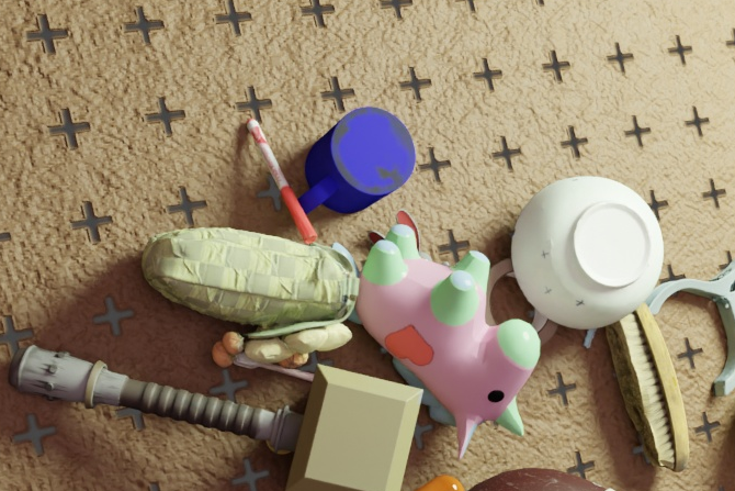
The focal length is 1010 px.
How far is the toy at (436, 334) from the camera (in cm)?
93.0
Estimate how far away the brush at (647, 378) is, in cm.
104.5
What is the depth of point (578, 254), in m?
0.942
